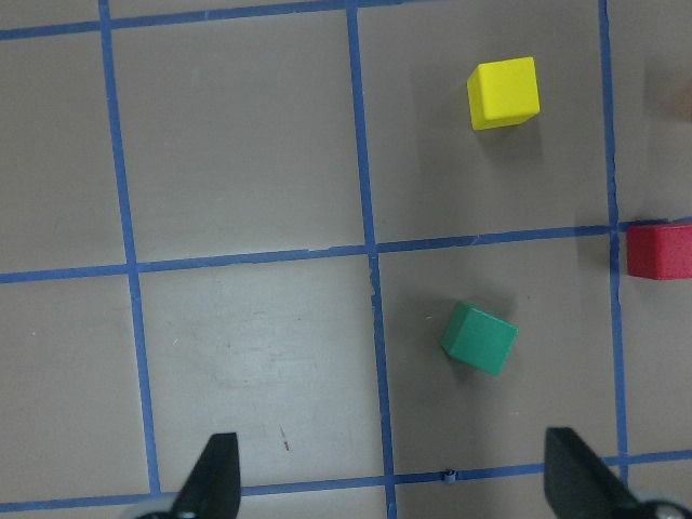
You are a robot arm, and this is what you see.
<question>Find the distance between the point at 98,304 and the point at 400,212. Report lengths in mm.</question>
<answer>314 millimeters</answer>
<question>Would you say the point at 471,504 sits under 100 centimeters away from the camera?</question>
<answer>Yes</answer>
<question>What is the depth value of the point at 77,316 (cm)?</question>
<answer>50.0 centimeters</answer>
